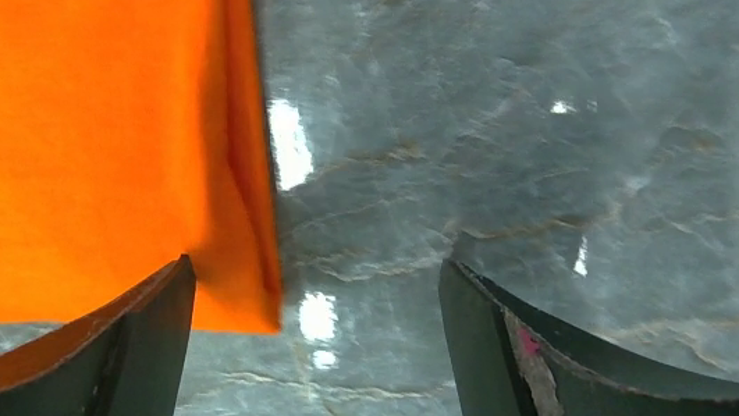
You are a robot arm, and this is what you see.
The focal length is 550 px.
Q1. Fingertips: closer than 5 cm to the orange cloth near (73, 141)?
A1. No

